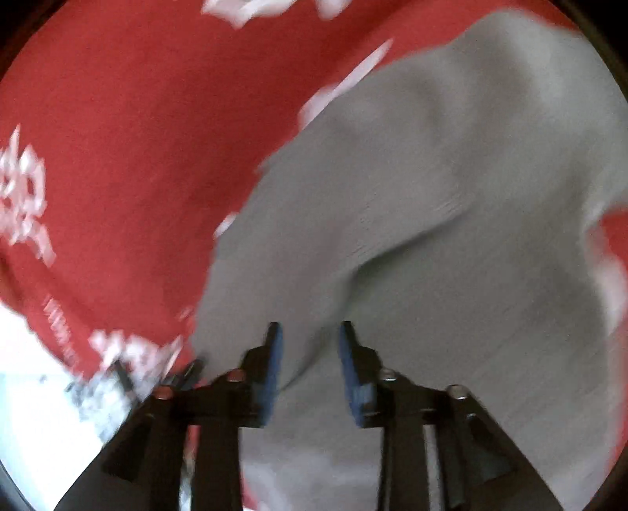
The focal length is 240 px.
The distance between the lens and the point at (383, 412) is 2.7 inches.
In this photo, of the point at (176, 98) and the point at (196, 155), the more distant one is the point at (196, 155).
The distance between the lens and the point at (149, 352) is 19.4 inches.
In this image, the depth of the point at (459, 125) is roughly 3.6 inches.
